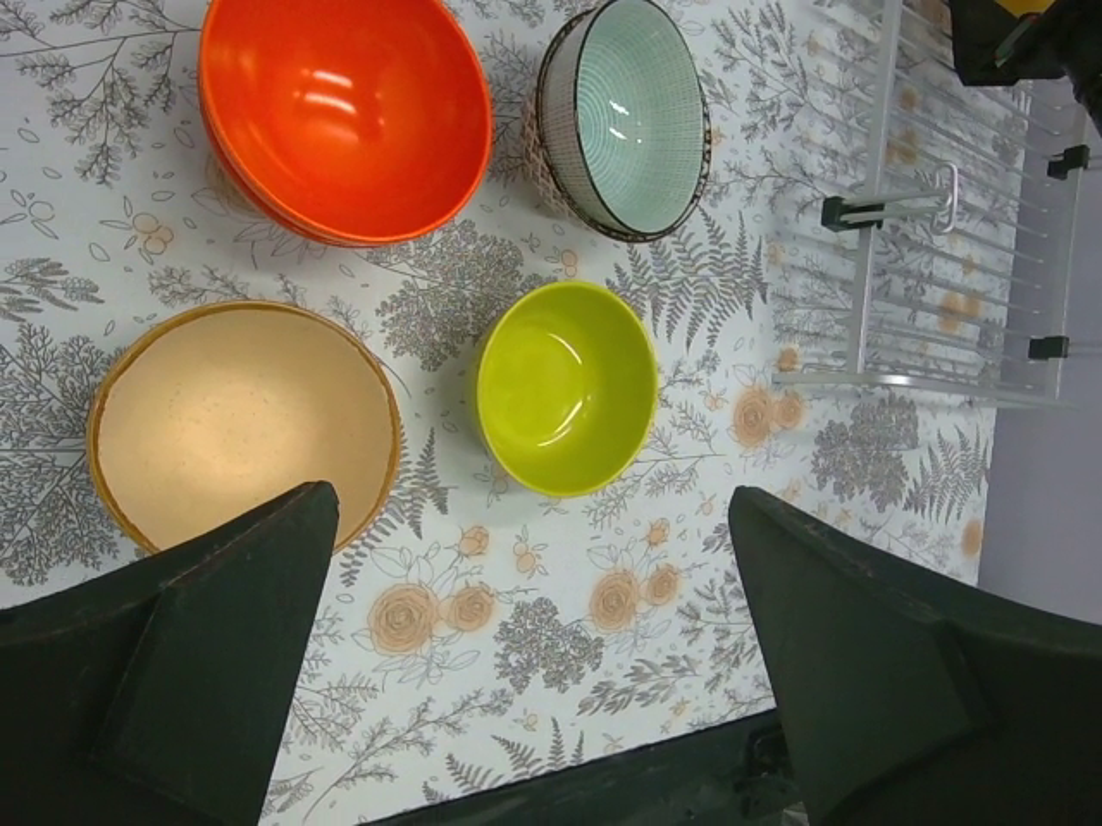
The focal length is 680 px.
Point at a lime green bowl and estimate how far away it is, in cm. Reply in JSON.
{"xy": [569, 370], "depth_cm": 40.1}
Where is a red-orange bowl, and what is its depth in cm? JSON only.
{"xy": [346, 107], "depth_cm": 28.3}
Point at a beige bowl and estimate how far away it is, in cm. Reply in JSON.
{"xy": [238, 403], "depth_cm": 30.6}
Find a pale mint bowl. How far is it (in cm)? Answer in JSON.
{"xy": [622, 102], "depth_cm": 36.0}
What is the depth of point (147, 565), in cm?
9.5
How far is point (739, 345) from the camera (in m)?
0.488
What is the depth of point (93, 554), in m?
0.292
